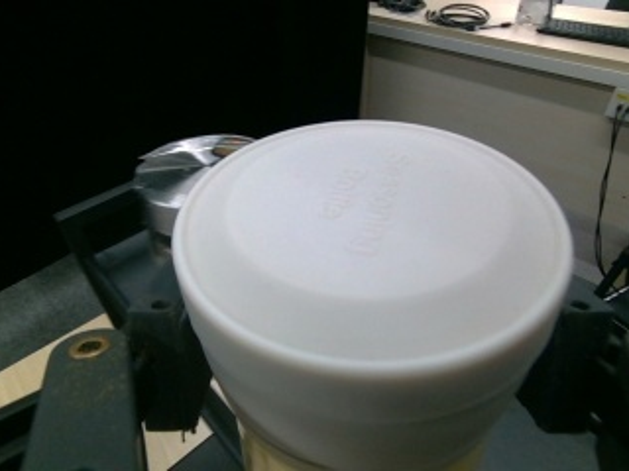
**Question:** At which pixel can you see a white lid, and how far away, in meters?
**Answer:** (370, 256), 0.066 meters

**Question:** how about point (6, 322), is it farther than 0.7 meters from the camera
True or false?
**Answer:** True

